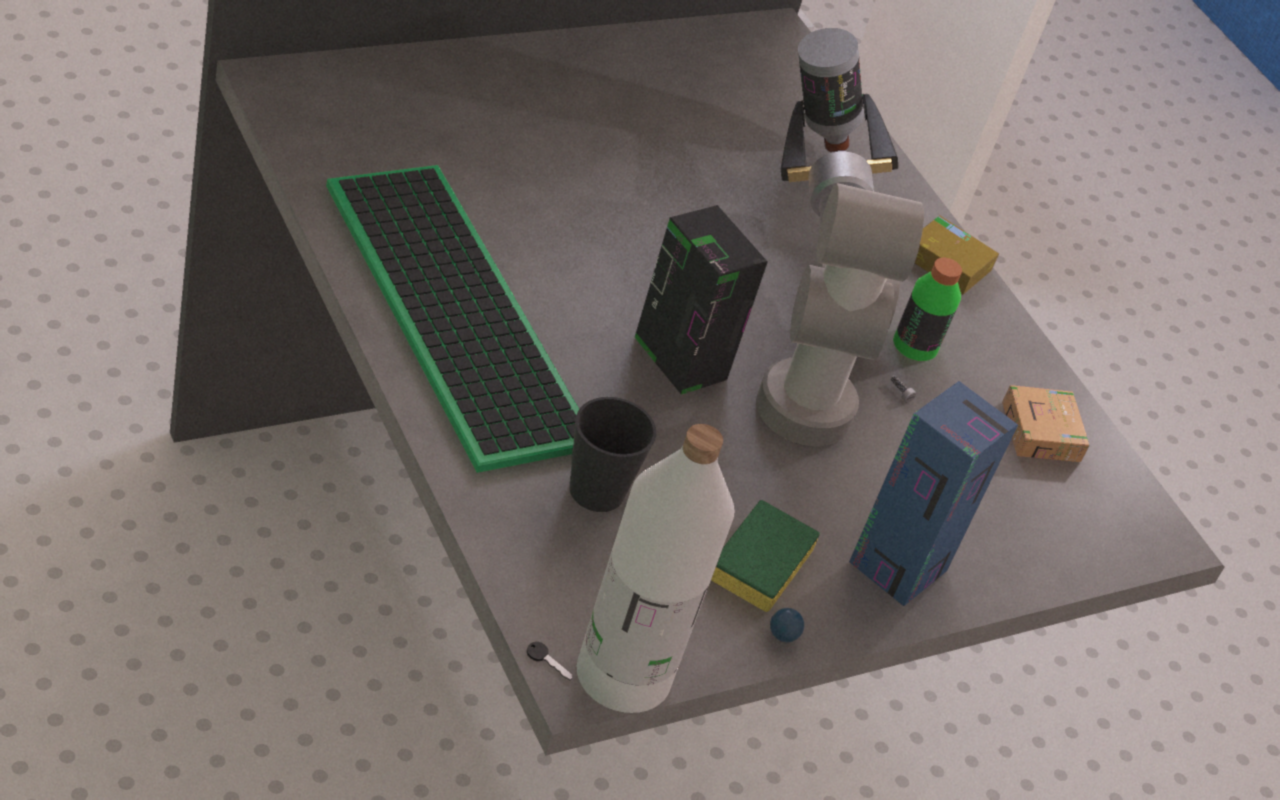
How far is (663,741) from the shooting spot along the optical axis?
2670mm

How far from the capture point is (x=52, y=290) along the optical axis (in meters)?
2.998

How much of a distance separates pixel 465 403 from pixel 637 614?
38.5 centimetres

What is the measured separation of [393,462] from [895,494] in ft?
3.560

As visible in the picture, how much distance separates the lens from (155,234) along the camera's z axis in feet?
10.252

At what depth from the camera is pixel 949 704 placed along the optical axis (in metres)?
2.815

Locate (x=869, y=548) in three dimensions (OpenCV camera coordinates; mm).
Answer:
(221, 143, 2043)

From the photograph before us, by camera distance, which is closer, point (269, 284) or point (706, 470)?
point (706, 470)

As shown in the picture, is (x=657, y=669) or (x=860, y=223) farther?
(x=860, y=223)

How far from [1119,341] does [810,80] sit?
1204mm

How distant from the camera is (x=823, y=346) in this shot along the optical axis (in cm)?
209.9

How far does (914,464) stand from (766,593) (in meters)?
0.184

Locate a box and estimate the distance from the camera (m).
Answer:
(956, 248), 2.419 m

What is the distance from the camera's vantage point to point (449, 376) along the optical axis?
6.923ft

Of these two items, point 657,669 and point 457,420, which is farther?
point 457,420

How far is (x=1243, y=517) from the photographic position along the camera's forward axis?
3.203m

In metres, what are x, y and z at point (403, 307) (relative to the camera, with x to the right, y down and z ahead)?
(-0.242, -0.095, 2.171)

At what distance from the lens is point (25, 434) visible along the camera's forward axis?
279.9cm
